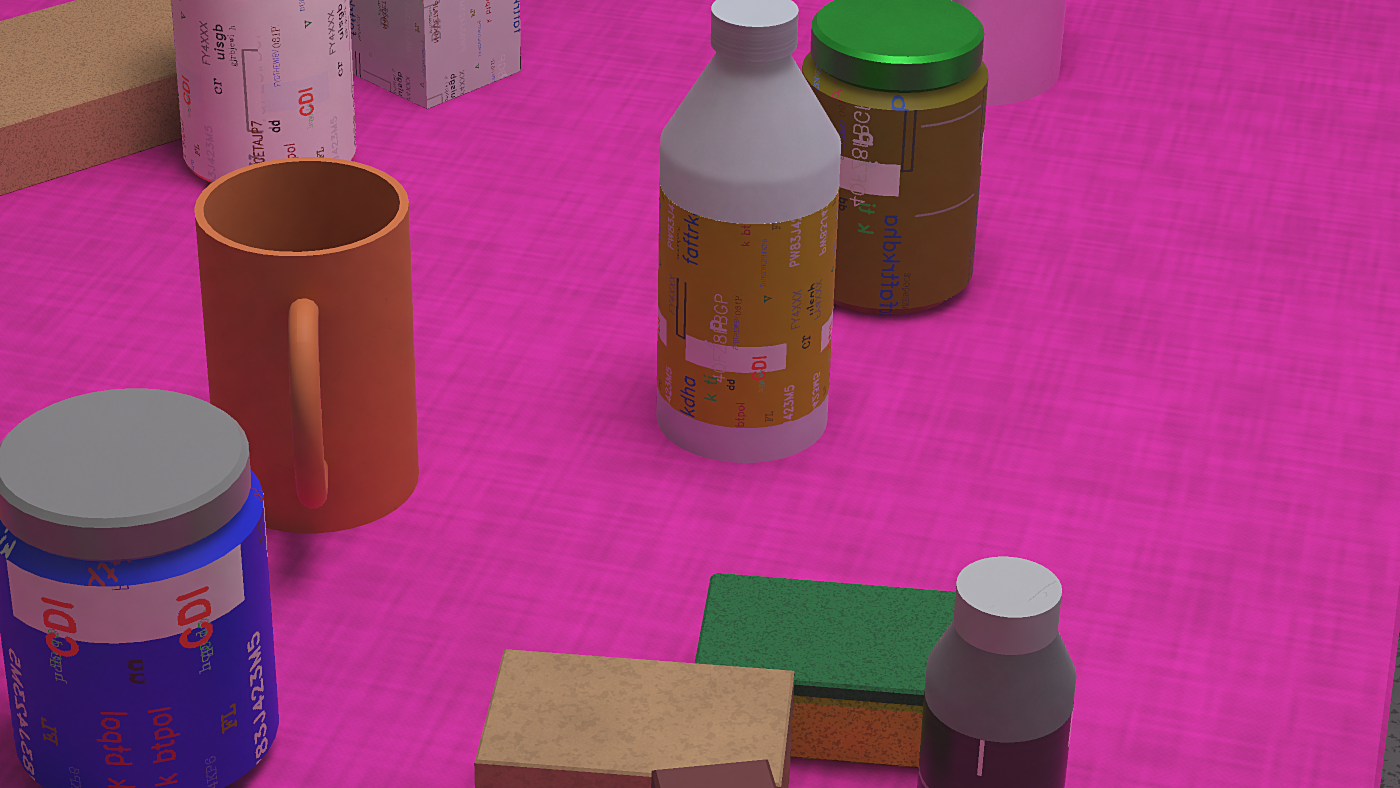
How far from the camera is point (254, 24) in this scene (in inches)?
46.31

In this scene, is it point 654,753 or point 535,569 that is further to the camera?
point 535,569

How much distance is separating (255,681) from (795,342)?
0.829 ft

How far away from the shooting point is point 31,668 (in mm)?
851

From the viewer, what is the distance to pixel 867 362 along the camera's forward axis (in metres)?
1.11

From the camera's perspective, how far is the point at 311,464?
948 mm

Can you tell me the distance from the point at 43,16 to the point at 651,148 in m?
0.28

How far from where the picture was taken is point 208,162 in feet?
3.99

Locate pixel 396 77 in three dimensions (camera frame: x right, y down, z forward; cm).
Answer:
(-13.7, -14.3, 130.0)

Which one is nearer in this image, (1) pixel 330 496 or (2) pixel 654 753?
(2) pixel 654 753

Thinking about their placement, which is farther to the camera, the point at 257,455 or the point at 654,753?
the point at 257,455

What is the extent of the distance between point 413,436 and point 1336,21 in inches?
23.23

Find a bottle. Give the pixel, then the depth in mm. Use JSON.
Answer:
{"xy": [747, 247], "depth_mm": 1003}

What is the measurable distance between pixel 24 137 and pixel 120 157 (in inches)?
1.94

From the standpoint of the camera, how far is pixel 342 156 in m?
1.23

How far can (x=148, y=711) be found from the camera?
849 millimetres

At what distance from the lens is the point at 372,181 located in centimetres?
100.2

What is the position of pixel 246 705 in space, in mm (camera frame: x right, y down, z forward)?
(-137, 94, 872)
